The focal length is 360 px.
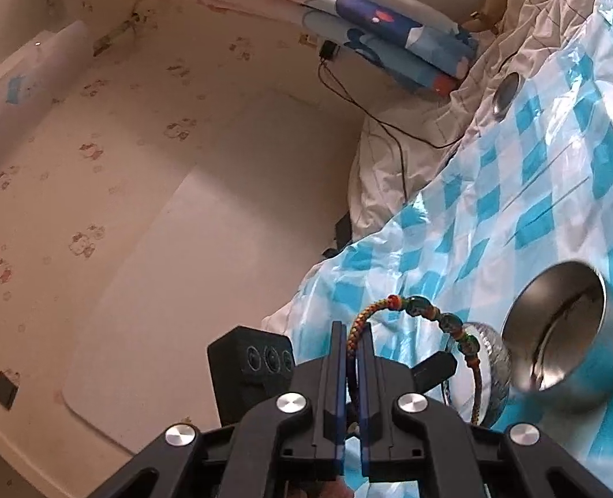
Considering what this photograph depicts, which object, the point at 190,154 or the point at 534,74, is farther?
the point at 190,154

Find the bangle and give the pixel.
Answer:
[494,369]

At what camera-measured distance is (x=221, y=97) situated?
1.278 m

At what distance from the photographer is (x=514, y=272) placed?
31.5cm

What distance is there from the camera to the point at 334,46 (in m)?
1.045

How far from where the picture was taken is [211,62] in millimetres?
1332

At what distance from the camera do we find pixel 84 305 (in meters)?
0.861

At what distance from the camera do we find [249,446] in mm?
64

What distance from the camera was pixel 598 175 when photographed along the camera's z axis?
0.772ft

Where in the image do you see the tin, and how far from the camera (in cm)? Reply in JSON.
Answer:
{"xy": [575, 340], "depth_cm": 19.8}

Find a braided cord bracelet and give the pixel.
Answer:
(437,317)

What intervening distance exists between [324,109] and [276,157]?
1.003 ft

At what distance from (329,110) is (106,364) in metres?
1.157

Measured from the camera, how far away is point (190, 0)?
92.4 cm

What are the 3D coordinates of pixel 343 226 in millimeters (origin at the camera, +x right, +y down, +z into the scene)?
(109, -67, 1056)

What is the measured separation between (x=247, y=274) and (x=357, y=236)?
0.338m

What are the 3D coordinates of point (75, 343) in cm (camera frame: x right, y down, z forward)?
(-64.9, 25.7, 81.0)

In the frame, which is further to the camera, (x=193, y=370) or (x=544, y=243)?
(x=193, y=370)

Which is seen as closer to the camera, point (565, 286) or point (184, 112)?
point (565, 286)

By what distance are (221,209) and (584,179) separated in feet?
3.200
